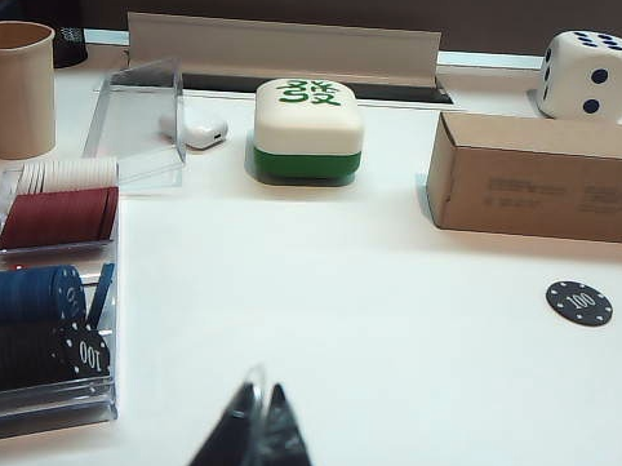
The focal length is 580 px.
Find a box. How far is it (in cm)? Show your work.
Position in the image: (577, 181)
Endpoints: (570, 238), (580, 121)
Apparent size = √((580 − 570)² + (238 − 121)²) = 117 px
Real size ≈ 8.9 cm
Depth = focal length × real size / apparent size = 580 × 8.9 / 117 = 44.1 cm
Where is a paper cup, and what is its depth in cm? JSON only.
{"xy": [7, 85], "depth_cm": 43.7}
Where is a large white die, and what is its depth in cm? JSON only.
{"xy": [590, 75], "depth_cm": 59.0}
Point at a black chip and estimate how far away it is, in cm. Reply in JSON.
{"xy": [577, 302], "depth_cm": 36.2}
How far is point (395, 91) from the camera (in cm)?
66.9
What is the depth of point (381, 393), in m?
0.293
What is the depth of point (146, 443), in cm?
25.9
